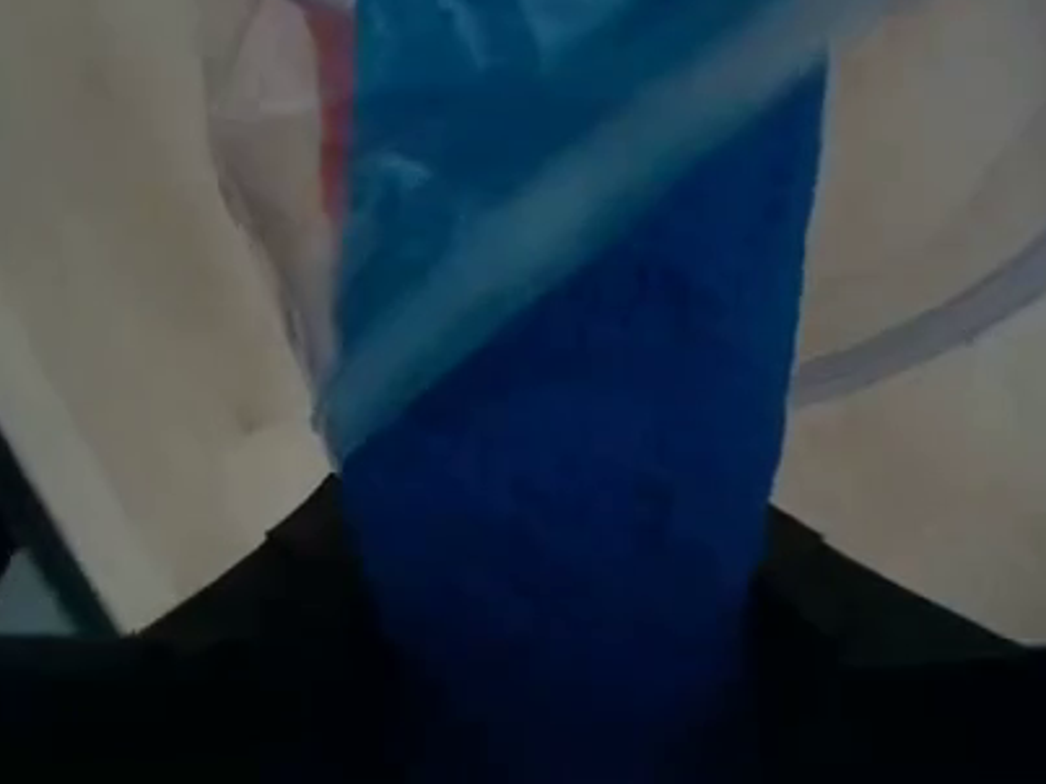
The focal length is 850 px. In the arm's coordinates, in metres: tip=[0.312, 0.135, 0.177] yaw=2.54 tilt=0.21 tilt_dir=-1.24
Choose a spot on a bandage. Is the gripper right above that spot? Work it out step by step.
Bandage: pixel (595, 369)
Spot straight below the gripper: (517, 464)
Error right in the image ≈ 0.009 m
Error up in the image ≈ 0.024 m
Image right, in the arm's axes = (cos(yaw), sin(yaw)) = (cos(2.54), sin(2.54)) = (-0.824, 0.566)
Image up, in the arm's axes = (-sin(yaw), cos(yaw)) = (-0.566, -0.824)
Move = error right * image right + error up * image up = 0.009 * (-0.824, 0.566) + 0.024 * (-0.566, -0.824) = (-0.021, -0.015) m
New position = tip + move = (0.312, 0.135) + (-0.021, -0.015) = (0.291, 0.120) m
Distance to move = sqrt((-0.021)^2 + (-0.015)^2) = 0.026 m
Lined up (within 0.02 m)? 0.026 >= 0.02, so no
